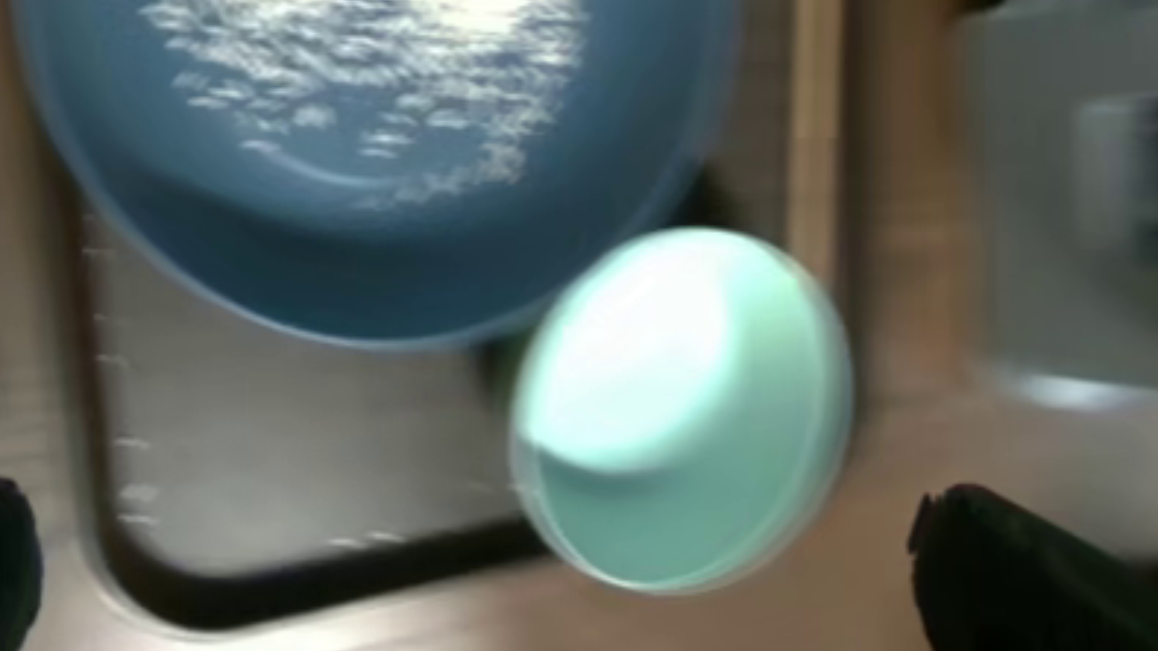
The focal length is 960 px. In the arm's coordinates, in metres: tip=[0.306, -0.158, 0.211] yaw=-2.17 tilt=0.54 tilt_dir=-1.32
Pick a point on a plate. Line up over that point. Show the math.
Plate: at (382, 171)
Going straight down, the gripper lands at: (224, 273)
Gap right in the image ≈ 0.053 m
Gap up in the image ≈ 0.029 m
Image right, in the arm's axes = (cos(yaw), sin(yaw)) = (cos(-2.17), sin(-2.17)) = (-0.564, -0.826)
Image up, in the arm's axes = (-sin(yaw), cos(yaw)) = (0.826, -0.564)
Move = gap right × image right + gap up × image up = 0.053 × (-0.564, -0.826) + 0.029 × (0.826, -0.564) = (-0.006, -0.060) m
Goal = tip + move = (0.306, -0.158) + (-0.006, -0.060) = (0.300, -0.218) m
Distance to move = √((-0.006)² + (-0.060)²) = 0.060 m
Lined up already (within 0.02 m)? 0.060 ≥ 0.02, so no
